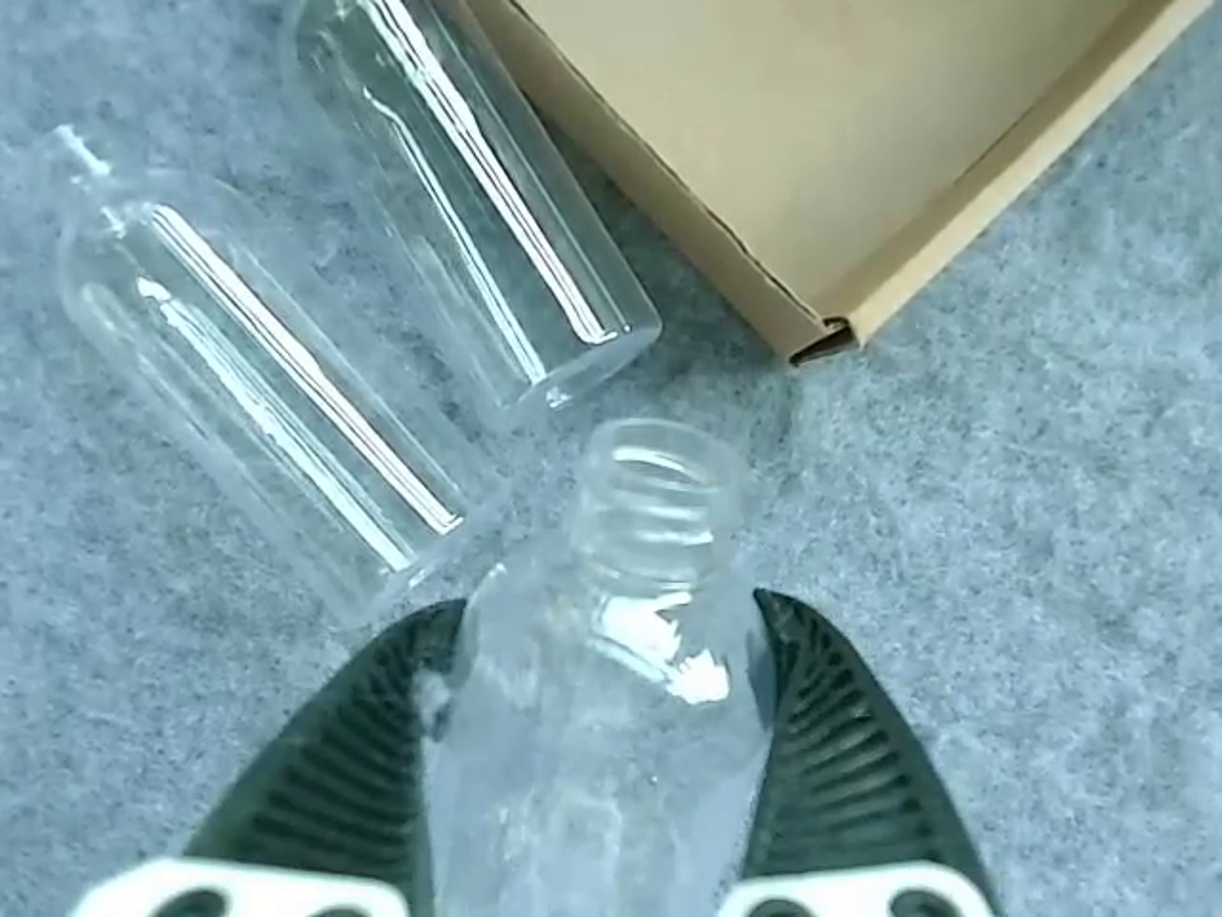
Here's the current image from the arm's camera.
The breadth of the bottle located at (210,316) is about 4.5 centimetres.
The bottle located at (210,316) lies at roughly 19.0 centimetres from the camera.
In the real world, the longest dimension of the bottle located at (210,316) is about 12.7 centimetres.
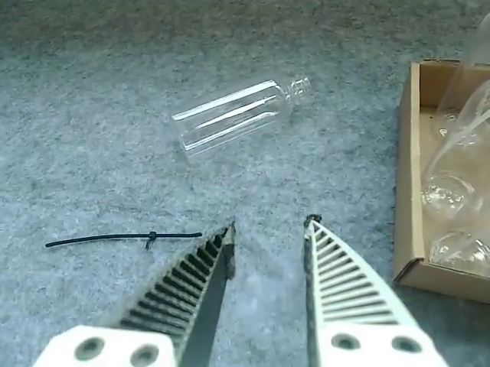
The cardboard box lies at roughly 25.2 centimetres from the camera.
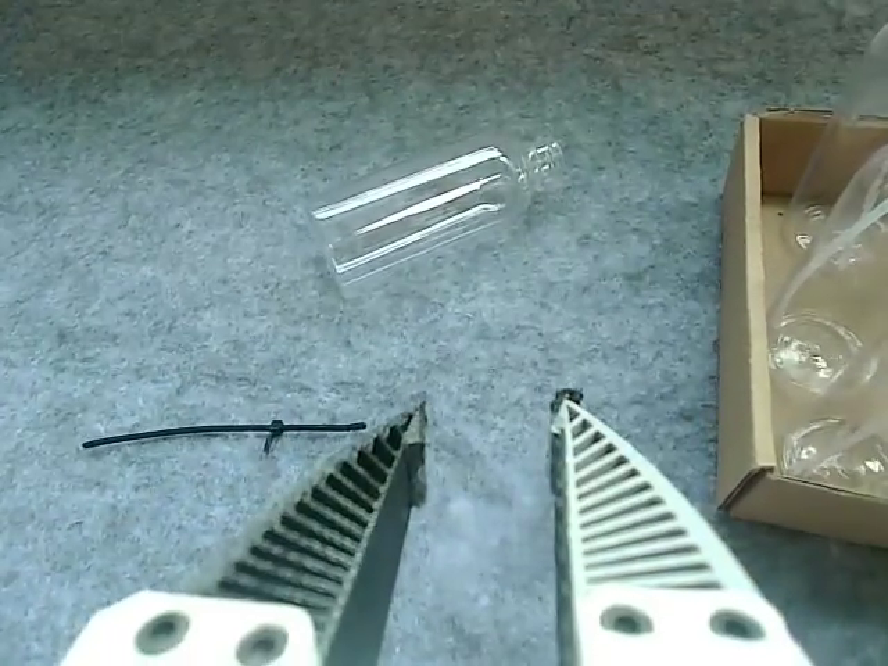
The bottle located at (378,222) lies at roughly 29.0 centimetres from the camera.
